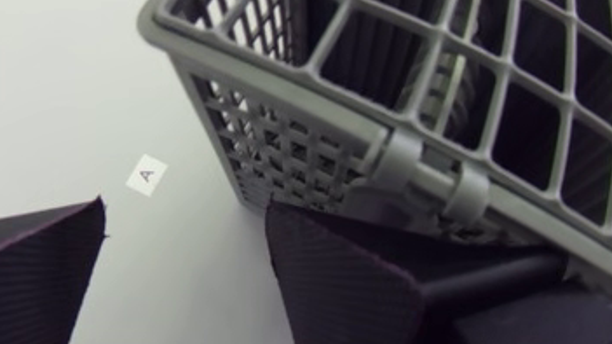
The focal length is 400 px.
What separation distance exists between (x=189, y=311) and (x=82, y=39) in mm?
176

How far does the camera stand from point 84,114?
0.19 m

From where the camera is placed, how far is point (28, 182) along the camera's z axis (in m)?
0.17

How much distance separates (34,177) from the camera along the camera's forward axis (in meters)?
0.17

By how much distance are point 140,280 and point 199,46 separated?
127 millimetres

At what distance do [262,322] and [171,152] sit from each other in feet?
0.30

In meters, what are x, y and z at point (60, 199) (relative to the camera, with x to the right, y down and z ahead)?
(-0.121, 0.018, 0.171)

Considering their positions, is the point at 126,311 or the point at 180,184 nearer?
the point at 126,311

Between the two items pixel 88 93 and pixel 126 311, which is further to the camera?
pixel 88 93

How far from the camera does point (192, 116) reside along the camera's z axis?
190 millimetres

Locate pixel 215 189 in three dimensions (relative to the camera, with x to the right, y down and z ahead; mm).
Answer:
(-41, 8, 178)

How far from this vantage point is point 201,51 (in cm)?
7.2

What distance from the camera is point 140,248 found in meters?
0.17

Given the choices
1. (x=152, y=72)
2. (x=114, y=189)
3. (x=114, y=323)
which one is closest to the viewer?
(x=114, y=323)

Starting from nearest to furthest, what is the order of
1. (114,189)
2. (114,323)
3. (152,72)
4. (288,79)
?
(288,79) → (114,323) → (114,189) → (152,72)

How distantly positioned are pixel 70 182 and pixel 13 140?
0.05m

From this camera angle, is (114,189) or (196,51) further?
(114,189)

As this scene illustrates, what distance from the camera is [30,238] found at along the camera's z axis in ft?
0.19

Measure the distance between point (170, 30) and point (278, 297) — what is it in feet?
0.40

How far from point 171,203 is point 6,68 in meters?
0.16

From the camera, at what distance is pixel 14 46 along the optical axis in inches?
8.05

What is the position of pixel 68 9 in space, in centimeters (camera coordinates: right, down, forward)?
(-15.8, -10.9, 21.6)

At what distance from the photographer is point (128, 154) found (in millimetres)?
182
